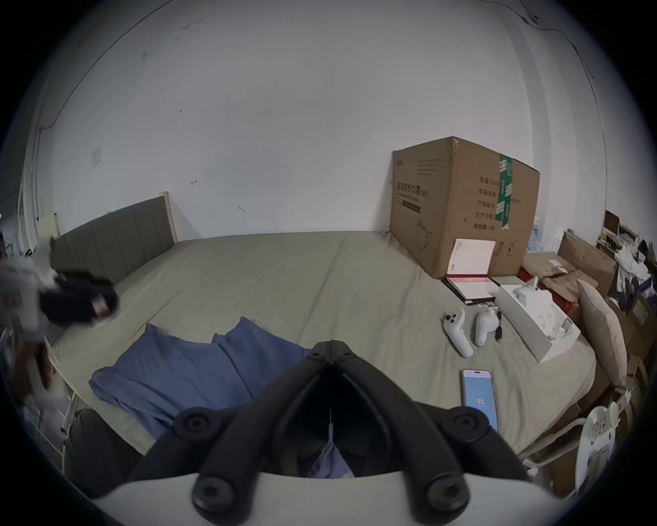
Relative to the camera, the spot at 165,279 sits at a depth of 63.1 centimetres.
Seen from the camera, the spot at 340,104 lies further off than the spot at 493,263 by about 24.9 centimetres.
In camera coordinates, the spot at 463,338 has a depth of 35.2 centimetres.
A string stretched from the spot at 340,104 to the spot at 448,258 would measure 97.9 centimetres.
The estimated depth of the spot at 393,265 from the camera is 73.5 centimetres.
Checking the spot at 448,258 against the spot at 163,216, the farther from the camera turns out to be the spot at 163,216.
